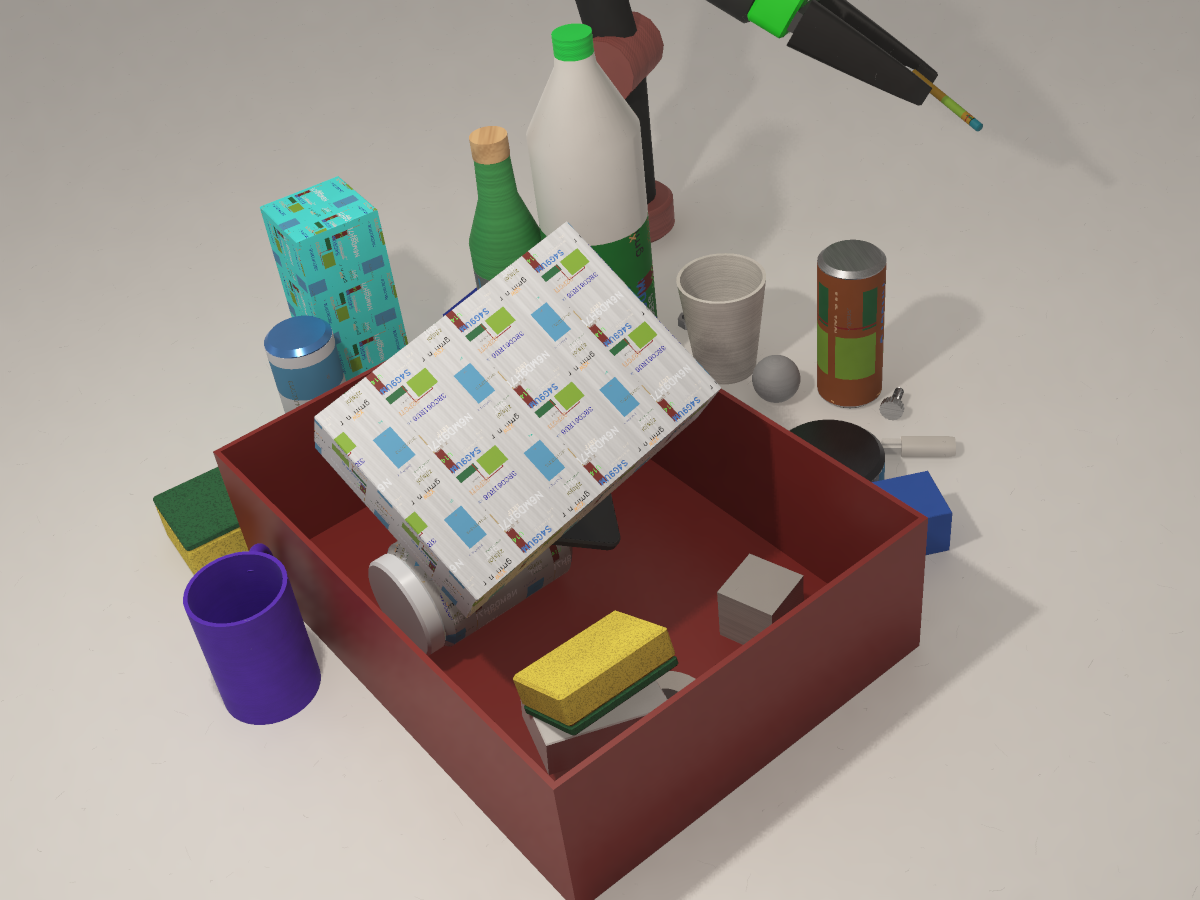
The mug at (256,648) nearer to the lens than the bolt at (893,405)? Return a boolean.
True
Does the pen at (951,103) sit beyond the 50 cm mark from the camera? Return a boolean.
True
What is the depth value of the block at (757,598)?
96.0 cm.
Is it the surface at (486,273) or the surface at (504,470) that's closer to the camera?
The surface at (504,470).
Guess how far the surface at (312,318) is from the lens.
111.2 cm.
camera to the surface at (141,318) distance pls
138.3 cm.
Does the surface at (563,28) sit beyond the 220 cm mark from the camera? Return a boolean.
False
